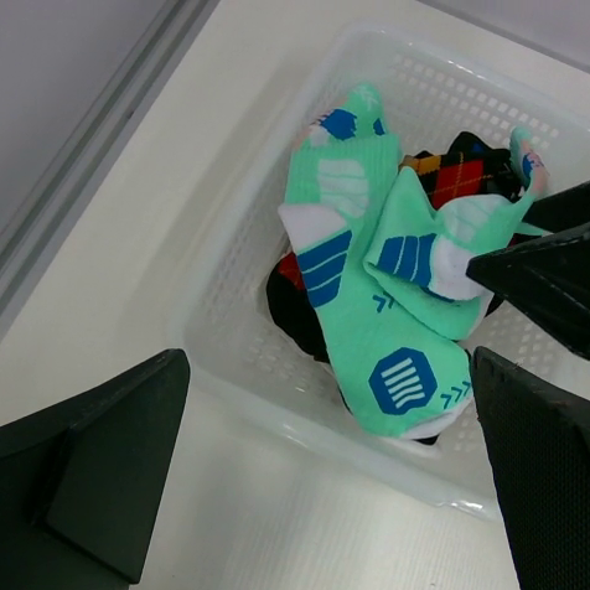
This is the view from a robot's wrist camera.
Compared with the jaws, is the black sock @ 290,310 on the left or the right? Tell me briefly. Relative to the end effector, the black sock @ 290,310 falls on the left.
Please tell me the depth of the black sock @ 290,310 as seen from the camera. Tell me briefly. Seen from the camera, the black sock @ 290,310 lies at a depth of 36.2 centimeters.
